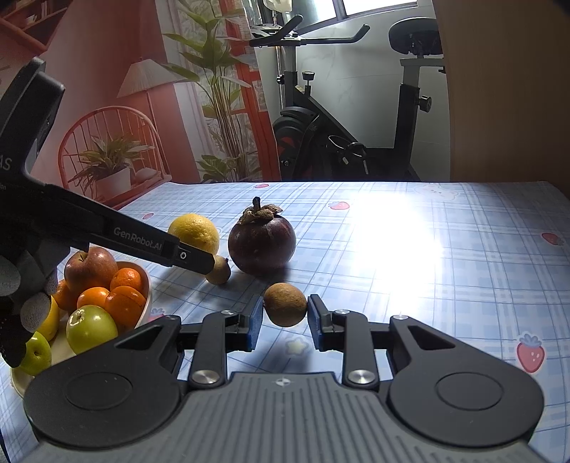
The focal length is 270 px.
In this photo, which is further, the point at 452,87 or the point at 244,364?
the point at 452,87

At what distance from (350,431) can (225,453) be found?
0.02 metres

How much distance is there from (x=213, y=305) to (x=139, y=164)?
33.56 inches

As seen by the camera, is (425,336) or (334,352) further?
(334,352)

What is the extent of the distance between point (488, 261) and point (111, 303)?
12.77 inches

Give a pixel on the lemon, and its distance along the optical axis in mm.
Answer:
(194,232), 244 mm

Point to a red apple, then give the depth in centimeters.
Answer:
(89, 267), 21.1 centimeters

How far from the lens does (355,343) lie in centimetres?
7.4

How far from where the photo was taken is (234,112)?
3.308 feet

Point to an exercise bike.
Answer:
(321, 135)

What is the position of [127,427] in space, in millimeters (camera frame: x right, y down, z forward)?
(-31, 38, 35)

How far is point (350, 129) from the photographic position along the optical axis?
1.23 metres

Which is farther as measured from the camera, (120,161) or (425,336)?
(120,161)

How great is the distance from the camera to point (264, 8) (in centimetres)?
121.0

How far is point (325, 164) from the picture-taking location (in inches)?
44.09

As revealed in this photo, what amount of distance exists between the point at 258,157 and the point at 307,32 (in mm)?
767

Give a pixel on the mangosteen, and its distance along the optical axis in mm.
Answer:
(262, 246), 210 mm

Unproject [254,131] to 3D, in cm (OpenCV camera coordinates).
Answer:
(-12.4, -45.2, 108.6)

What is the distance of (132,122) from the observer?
0.78 metres

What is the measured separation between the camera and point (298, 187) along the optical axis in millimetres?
420

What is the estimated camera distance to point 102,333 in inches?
6.18

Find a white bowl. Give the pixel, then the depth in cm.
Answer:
(149, 285), 20.9 cm
